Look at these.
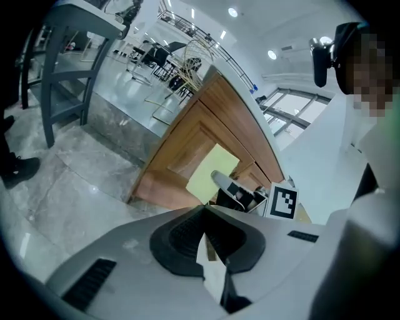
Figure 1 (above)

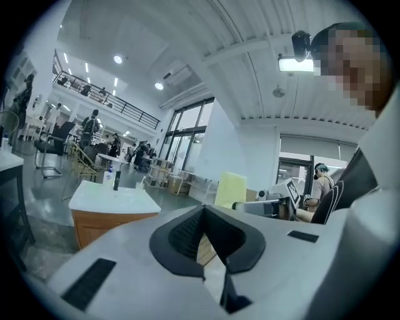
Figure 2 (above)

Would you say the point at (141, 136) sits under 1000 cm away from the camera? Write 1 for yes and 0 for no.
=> 1
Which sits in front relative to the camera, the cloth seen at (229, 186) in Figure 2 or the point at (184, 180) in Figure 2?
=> The cloth seen at (229, 186) in Figure 2
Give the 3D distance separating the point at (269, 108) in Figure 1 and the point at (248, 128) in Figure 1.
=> Around 537.6 cm
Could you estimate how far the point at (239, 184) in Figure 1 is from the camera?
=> Around 17.9 cm
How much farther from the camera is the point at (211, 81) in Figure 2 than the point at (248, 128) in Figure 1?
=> 118.9 cm
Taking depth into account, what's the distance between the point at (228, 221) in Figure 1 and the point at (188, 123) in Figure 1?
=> Around 21.7 cm
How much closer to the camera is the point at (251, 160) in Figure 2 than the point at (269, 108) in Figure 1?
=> 149.0 cm
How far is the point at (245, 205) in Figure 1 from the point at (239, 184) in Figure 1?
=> Around 4.4 cm
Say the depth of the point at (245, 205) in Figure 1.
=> Around 16.3 cm
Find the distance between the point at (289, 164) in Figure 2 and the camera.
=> Around 188.1 cm
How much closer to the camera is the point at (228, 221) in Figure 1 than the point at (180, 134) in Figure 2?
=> 475.2 cm
